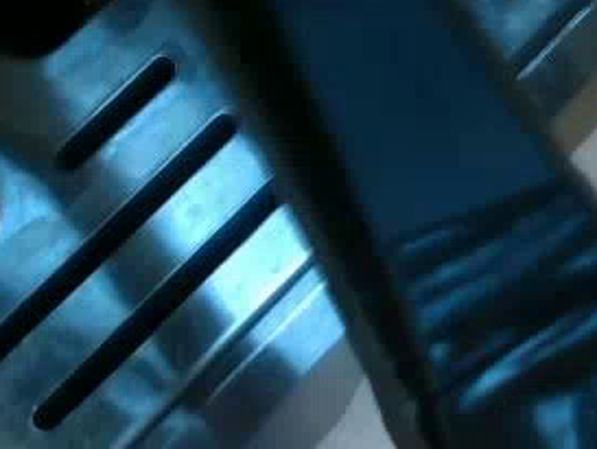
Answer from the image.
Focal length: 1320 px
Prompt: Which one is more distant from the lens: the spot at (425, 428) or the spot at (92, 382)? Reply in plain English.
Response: Of the spot at (425, 428) and the spot at (92, 382), the camera is farther from the spot at (92, 382).

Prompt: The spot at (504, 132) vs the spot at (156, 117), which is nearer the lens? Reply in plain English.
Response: The spot at (504, 132) and the spot at (156, 117) differ in depth, and the closer of them is the spot at (504, 132).

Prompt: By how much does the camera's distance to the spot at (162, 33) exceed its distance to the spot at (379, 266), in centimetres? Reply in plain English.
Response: Compared with the spot at (379, 266), the spot at (162, 33) is farther from the lens by 14.2 cm.

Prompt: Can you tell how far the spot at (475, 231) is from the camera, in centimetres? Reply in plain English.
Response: Along the camera's viewing axis, the spot at (475, 231) is 11.8 cm out.

